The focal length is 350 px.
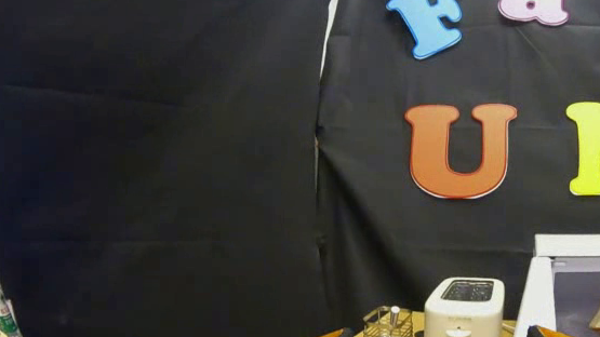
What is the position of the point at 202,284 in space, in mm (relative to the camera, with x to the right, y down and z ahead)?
(-257, 296, 778)

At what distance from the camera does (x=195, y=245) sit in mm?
781

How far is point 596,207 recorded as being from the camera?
60.8 cm

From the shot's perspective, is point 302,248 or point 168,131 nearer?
point 168,131

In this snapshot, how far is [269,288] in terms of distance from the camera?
873mm

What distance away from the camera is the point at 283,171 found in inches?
36.73

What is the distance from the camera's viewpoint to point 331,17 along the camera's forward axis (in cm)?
107.4

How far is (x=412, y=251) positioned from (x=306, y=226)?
30.2cm

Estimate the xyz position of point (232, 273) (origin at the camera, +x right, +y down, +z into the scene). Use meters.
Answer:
(-0.184, 0.282, 0.823)

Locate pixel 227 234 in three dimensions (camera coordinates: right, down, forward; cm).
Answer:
(-18.6, 17.4, 82.9)

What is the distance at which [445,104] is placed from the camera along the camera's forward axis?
87.1cm

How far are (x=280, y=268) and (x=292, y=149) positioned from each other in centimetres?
35.8

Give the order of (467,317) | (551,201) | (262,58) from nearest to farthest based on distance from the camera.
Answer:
(467,317)
(551,201)
(262,58)

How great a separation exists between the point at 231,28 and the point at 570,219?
1034mm

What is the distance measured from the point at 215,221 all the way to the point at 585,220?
0.911m

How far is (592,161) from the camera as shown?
0.628 m

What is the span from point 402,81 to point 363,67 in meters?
0.135

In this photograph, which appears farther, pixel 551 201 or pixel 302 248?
pixel 302 248

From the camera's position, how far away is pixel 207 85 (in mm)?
814

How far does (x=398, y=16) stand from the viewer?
98.9 cm

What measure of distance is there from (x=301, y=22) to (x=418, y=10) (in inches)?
14.55

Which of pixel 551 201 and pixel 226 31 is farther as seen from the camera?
pixel 226 31

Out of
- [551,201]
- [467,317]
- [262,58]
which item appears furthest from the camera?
[262,58]
